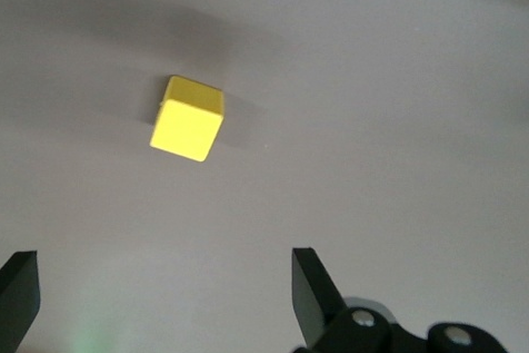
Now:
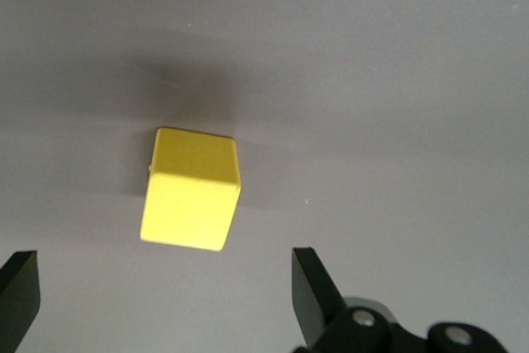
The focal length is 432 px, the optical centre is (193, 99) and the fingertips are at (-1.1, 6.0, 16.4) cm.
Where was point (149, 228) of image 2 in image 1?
[157, 138]
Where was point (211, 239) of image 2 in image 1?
[197, 153]
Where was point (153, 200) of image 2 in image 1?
[163, 117]
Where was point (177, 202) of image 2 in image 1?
[178, 121]
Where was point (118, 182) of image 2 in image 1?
[135, 111]
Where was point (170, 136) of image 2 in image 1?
[179, 80]
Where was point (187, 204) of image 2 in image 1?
[185, 124]
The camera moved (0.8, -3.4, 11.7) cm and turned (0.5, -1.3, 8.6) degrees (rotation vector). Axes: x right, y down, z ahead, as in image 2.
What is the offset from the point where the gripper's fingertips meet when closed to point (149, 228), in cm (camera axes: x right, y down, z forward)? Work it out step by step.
In image 1: (157, 138)
Lens distortion: small
With the camera's turn undone = (157, 138) rotated by (-0.5, 1.3, -8.6) degrees = (173, 146)
Disparity in y = 146 − 228 = -82 px
Pixels from centre = 146 − 99 = 47 px
Depth = (focal length × move down − pixels from centre × move ahead) ÷ disparity = (432 × (-3.4) − 47 × 11.7) ÷ (-82) = (-1468.8 − 549.9) ÷ (-82) = -2018.7 ÷ (-82) = 24.6 cm
Right of the camera = (x − centre x) × depth ÷ focal length = (149 − 193) × 24.6 ÷ 432 = -2.5 cm
Down from the camera = (y − centre y) × depth ÷ focal length = (228 − 99) × 24.6 ÷ 432 = 7.3 cm
Offset = (right, down, depth) − fingertips = (-2.5, 7.3, 24.6) − (-1.1, 6.0, 16.4) = (-1.4, 1.3, 8.2) cm
Between the fingers? no
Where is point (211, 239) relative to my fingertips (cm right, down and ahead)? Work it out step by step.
In image 1: (197, 153)
Lens distortion: small
With the camera's turn undone = (197, 153) rotated by (-0.5, 1.3, -8.6) degrees = (215, 155)
Disparity in y = 155 − 239 = -84 px
Pixels from centre = 155 − 99 = 56 px
Depth = (focal length × move down − pixels from centre × move ahead) ÷ disparity = (432 × (-3.4) − 56 × 11.7) ÷ (-84) = (-1468.8 − 655.2) ÷ (-84) = -2124 ÷ (-84) = 25.3 cm
Right of the camera = (x − centre x) × depth ÷ focal length = (211 − 193) × 25.3 ÷ 432 = 1.1 cm
Down from the camera = (y − centre y) × depth ÷ focal length = (239 − 99) × 25.3 ÷ 432 = 8.2 cm
Offset = (right, down, depth) − fingertips = (1.1, 8.2, 25.3) − (-1.1, 6.0, 16.4) = (2.2, 2.2, 8.9) cm
Between the fingers? no
